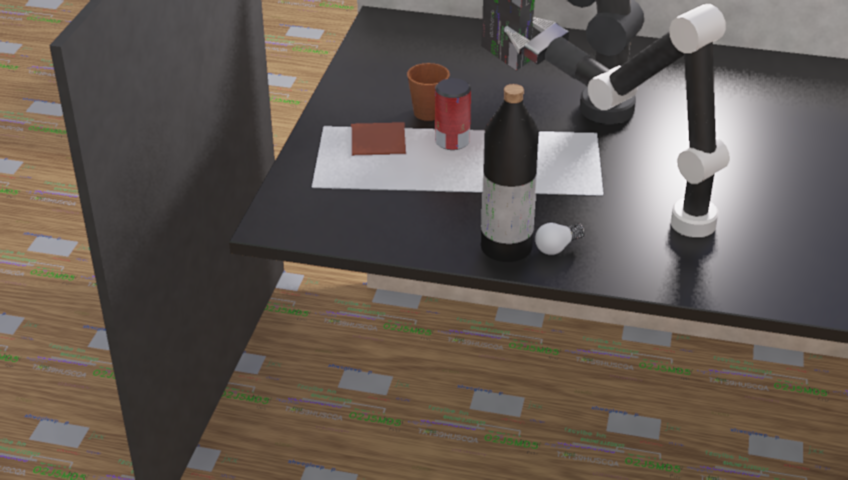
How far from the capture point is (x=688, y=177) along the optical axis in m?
2.225

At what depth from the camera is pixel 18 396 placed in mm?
3137

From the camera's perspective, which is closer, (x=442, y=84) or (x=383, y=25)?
(x=442, y=84)

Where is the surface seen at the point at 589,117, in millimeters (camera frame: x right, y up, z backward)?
(320, 237, -2571)

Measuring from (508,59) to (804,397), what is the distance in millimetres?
1194

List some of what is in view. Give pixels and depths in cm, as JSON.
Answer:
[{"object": "bottle", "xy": [509, 180], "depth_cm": 212.9}, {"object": "tile", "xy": [378, 139], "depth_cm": 251.4}]

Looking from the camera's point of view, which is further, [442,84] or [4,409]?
[4,409]

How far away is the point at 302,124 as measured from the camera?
8.422 ft

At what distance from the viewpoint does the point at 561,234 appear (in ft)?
7.278

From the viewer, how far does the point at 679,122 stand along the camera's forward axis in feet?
8.436

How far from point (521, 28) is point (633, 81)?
0.270 meters

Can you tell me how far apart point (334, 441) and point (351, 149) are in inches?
32.55

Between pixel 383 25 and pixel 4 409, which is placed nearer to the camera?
pixel 383 25

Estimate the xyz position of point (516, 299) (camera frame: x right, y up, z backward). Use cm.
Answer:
(23.4, -15.1, -336.3)

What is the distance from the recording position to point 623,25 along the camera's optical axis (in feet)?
7.988

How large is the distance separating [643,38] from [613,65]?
1.170ft

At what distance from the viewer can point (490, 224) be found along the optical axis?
2198 mm

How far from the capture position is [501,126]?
6.854ft
